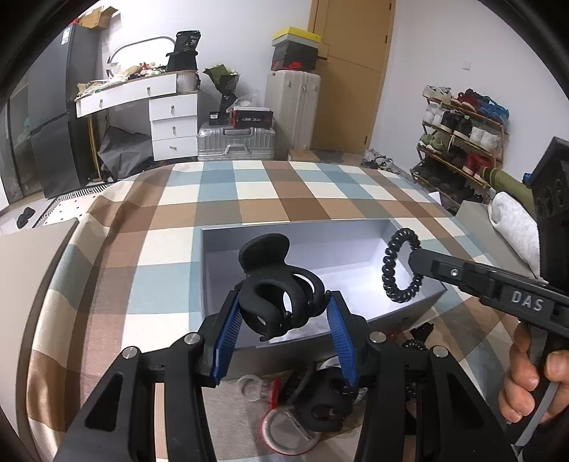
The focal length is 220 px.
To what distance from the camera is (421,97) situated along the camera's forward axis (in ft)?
4.324

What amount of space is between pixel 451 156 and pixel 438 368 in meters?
1.606

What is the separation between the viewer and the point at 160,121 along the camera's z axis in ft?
3.685

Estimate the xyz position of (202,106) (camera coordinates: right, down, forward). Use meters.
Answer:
(-0.645, -1.065, 1.387)

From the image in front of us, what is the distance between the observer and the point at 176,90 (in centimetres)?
102.4

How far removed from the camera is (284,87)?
116.8 centimetres

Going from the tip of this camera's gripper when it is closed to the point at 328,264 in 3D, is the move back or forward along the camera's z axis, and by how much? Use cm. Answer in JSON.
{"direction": "forward", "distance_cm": 9.0}

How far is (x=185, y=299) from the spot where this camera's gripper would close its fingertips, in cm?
10.4

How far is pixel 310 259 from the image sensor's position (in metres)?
0.210

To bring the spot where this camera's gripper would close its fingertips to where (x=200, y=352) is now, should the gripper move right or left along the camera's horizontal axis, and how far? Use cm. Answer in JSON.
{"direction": "left", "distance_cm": 3.1}

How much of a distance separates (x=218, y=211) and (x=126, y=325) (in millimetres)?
195

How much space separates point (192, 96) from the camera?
1.089 metres

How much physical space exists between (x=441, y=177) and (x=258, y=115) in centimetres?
132.6

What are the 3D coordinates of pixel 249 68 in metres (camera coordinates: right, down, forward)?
(-0.285, -1.417, 1.342)

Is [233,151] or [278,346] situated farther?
[233,151]

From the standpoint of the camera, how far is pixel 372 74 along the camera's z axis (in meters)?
1.597

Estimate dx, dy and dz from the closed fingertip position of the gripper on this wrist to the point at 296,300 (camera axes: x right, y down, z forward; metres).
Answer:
(0.006, -0.008, -0.034)

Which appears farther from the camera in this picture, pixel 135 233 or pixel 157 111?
pixel 157 111

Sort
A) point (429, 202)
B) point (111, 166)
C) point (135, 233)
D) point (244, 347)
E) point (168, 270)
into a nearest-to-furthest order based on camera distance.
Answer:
1. point (244, 347)
2. point (168, 270)
3. point (135, 233)
4. point (429, 202)
5. point (111, 166)

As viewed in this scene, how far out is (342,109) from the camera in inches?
71.79

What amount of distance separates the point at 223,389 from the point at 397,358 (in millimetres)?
123

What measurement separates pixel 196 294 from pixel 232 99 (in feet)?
5.520

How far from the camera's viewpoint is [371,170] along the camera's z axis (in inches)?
21.01

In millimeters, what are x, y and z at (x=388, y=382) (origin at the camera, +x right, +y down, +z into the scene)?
(31, 42, 51)

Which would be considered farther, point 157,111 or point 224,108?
point 224,108

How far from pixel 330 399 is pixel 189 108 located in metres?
1.555

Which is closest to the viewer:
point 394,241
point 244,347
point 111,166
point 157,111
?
point 244,347
